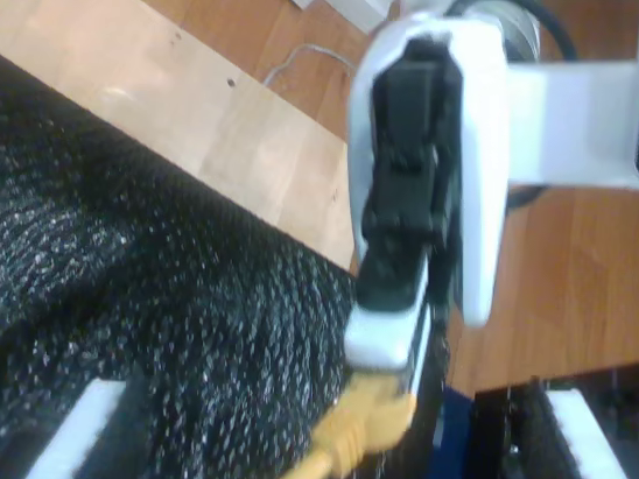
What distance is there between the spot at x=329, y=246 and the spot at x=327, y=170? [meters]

Roughly 0.084 m.

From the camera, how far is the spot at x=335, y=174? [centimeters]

I'd say 75.0 cm.

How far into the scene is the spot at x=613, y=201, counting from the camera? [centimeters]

It's about 254.9 cm away.

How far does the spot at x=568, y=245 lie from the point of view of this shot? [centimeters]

Close to 231.7 cm.

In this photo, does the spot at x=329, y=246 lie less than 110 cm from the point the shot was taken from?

Yes

